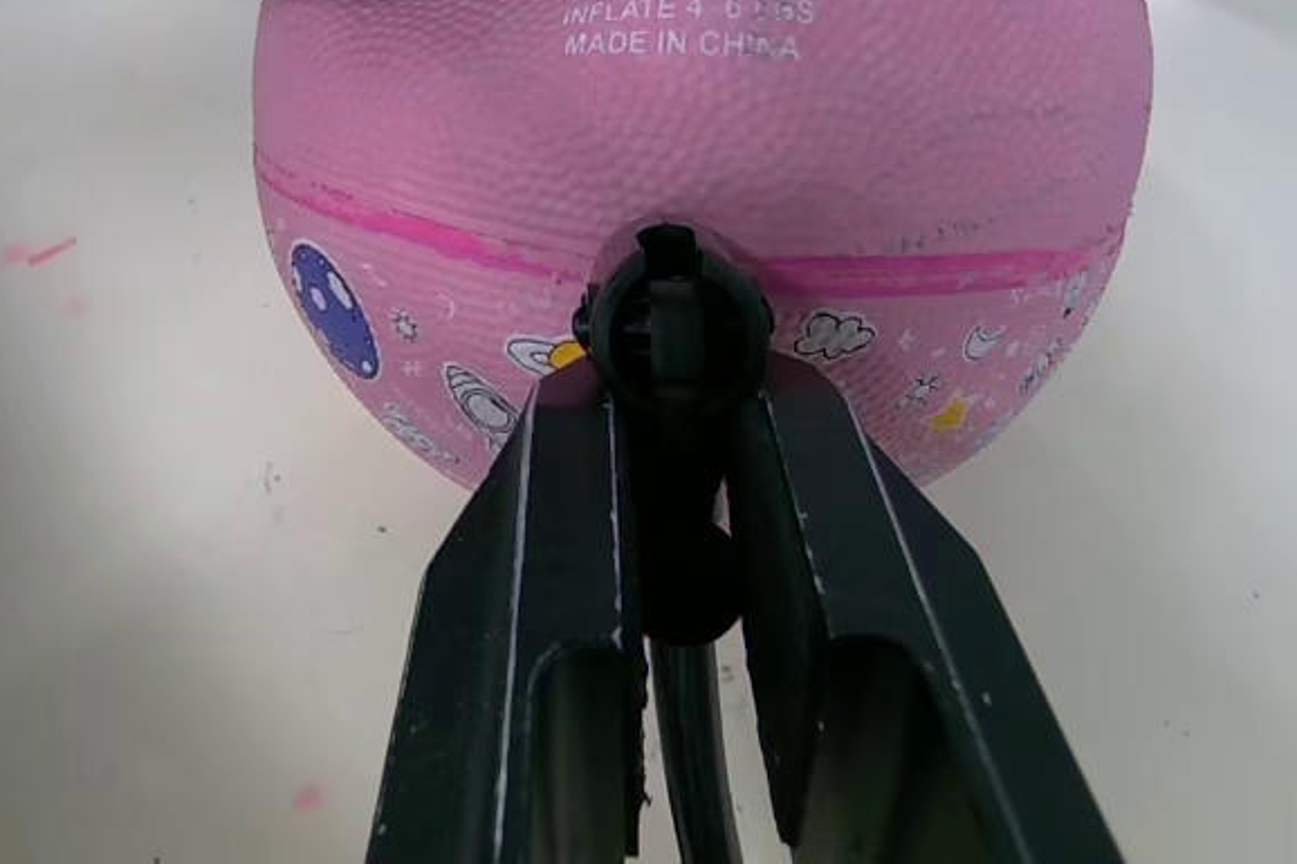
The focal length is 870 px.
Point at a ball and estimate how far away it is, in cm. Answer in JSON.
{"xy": [844, 39], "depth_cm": 9.5}
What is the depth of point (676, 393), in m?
0.080
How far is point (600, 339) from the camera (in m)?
0.082
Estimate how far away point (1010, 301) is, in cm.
11.5
